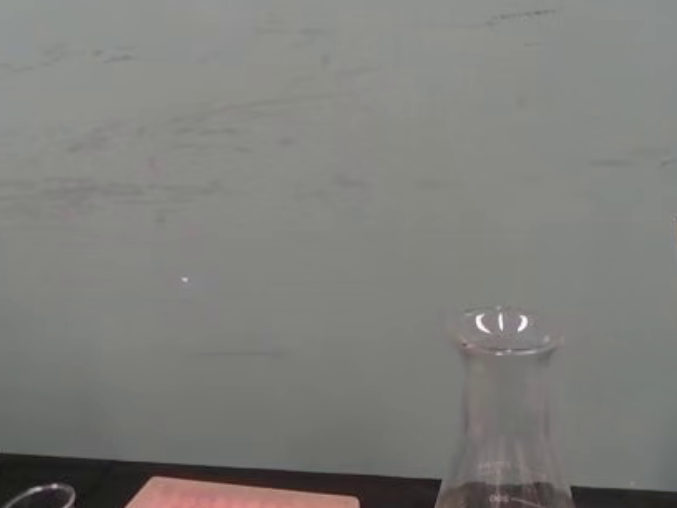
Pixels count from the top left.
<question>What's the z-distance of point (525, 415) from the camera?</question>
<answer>24.2 cm.</answer>
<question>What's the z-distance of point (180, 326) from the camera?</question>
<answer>71.0 cm.</answer>
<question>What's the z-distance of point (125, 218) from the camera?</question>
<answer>68.9 cm.</answer>
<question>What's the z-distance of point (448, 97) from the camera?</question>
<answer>59.4 cm.</answer>
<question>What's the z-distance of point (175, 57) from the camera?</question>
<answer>63.4 cm.</answer>
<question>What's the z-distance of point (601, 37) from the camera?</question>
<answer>55.9 cm.</answer>
